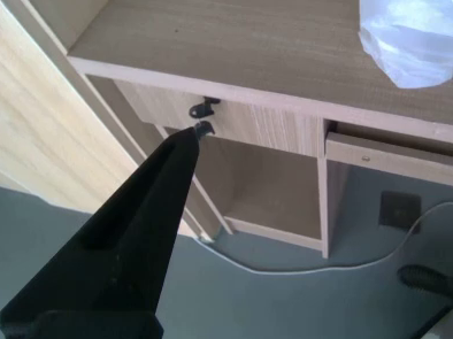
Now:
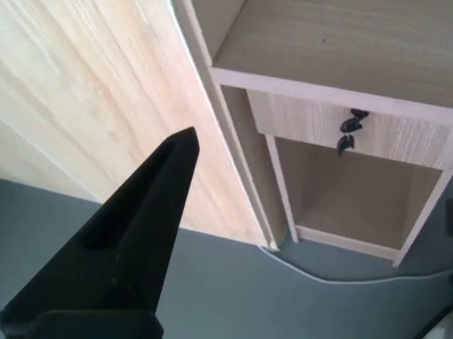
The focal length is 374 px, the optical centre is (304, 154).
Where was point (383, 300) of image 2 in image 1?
[311, 290]
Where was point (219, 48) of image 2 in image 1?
[77, 38]
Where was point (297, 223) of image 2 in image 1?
[225, 215]
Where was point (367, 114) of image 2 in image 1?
[219, 101]
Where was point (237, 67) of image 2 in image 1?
[90, 56]
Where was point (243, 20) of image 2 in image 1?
[107, 12]
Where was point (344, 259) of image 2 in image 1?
[276, 250]
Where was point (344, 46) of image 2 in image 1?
[194, 36]
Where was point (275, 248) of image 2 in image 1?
[209, 240]
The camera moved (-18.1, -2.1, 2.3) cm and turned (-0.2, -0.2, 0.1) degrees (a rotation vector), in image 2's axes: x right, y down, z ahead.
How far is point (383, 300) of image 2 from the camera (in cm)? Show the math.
In image 1: (311, 290)
Lens distortion: small
With the camera's turn undone = (311, 290) rotated by (0.2, 0.2, -0.1) degrees = (313, 289)
Disparity in x = 313 - 383 = -70 px
Pixels from centre = 313 - 304 = 9 px
Depth = (focal length × move right - pixels from centre × move ahead) / disparity = (374 × (-18.1) - 9 × 2.3) / (-70) = (-6769.4 - 20.7) / (-70) = -6790.1 / (-70) = 97.0 cm
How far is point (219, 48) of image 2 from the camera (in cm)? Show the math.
In image 1: (77, 38)
Lens distortion: small
With the camera's turn undone = (77, 38) rotated by (0.2, 0.2, -0.1) degrees = (78, 37)
Disparity in x = 78 - 219 = -141 px
Pixels from centre = 78 - 304 = -226 px
Depth = (focal length × move right - pixels from centre × move ahead) / disparity = (374 × (-18.1) - (-226) × 2.3) / (-141) = (-6769.4 - (-519.8)) / (-141) = -6249.6 / (-141) = 44.3 cm
